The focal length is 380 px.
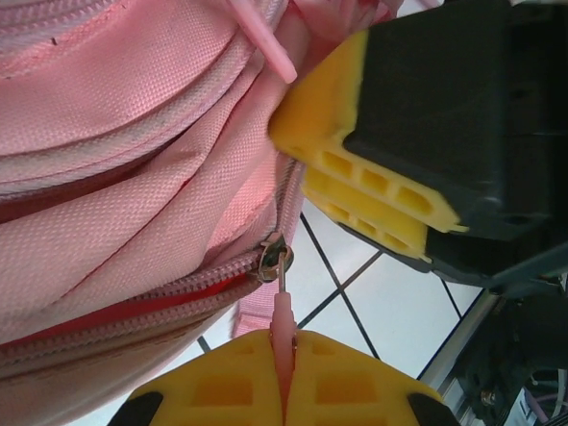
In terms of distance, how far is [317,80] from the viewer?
10.8 centimetres

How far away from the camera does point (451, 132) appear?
88mm

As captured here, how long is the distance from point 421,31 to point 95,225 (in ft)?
0.305

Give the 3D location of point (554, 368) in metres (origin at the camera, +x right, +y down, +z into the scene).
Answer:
(0.241, 0.139, 0.342)

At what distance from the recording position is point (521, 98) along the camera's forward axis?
0.092 metres

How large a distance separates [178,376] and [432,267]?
0.100 m

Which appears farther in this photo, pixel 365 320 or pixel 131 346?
pixel 365 320

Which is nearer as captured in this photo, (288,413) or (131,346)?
(288,413)

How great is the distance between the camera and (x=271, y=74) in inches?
4.43

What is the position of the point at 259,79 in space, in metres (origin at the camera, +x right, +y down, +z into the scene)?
(-0.007, -0.040, 0.113)

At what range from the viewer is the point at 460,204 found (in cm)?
9.0

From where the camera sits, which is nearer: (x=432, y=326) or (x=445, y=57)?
(x=445, y=57)

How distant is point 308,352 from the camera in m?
0.080

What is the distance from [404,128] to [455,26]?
0.103 feet

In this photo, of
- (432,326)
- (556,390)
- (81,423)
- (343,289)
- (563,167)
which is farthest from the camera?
(556,390)

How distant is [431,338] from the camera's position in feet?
1.016

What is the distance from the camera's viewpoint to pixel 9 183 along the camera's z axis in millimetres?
79

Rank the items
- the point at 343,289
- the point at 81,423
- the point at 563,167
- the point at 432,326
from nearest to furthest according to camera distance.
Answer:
the point at 563,167
the point at 81,423
the point at 343,289
the point at 432,326

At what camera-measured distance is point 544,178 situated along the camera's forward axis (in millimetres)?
86

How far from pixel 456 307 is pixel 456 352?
38mm

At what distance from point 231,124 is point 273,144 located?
18mm

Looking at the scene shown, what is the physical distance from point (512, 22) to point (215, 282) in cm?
10.8

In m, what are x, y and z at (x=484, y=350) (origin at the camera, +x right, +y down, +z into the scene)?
(0.175, 0.120, 0.333)
